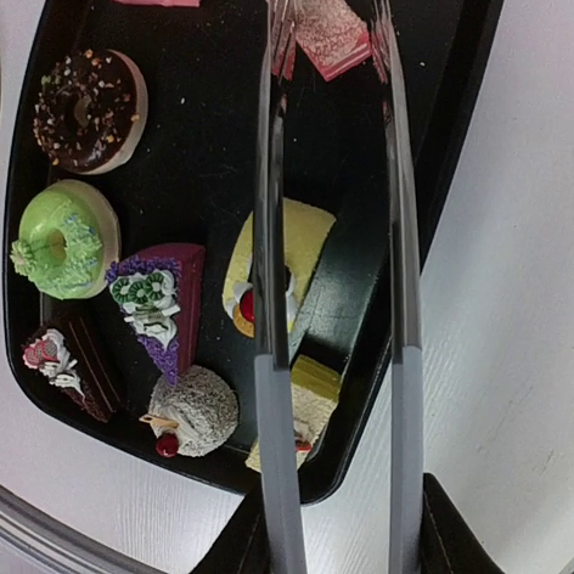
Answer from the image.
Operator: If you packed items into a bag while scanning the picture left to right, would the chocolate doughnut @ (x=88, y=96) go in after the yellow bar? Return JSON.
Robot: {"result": "no"}
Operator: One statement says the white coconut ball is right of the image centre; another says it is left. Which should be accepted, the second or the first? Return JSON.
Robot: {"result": "the second"}
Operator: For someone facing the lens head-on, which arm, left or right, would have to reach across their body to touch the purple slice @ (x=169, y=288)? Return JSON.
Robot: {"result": "left"}
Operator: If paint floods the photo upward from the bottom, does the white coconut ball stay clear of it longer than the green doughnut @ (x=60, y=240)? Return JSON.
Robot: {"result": "no"}
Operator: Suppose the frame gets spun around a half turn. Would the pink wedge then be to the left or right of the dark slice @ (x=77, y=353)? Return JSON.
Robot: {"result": "left"}
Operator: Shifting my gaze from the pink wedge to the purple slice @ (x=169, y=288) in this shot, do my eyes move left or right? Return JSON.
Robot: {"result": "left"}
